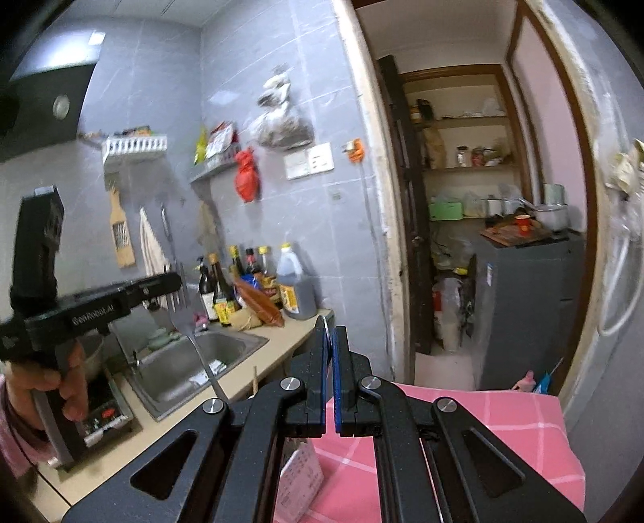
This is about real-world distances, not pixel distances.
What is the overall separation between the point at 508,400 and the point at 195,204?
47.11 inches

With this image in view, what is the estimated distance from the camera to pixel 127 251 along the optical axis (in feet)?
2.221

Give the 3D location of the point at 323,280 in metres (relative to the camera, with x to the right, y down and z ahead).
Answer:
(0.001, 0.031, 0.838)

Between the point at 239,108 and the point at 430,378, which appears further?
the point at 430,378

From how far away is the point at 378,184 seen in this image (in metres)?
0.658

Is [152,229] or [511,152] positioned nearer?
[152,229]

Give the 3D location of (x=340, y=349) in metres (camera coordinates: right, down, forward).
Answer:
(0.007, 0.032, 0.097)

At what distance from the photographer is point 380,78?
639mm

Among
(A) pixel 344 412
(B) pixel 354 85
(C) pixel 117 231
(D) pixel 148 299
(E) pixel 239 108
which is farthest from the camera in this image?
(E) pixel 239 108

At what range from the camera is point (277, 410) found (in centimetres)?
6.4

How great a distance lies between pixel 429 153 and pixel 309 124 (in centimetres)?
130.0

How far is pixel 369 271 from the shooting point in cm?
74.8

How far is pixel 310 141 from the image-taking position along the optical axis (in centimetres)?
69.0

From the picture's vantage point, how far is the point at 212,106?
85.3 cm

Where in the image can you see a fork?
(203, 358)

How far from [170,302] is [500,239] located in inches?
44.97

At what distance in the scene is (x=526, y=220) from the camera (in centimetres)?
75.8

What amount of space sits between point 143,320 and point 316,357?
3.084ft
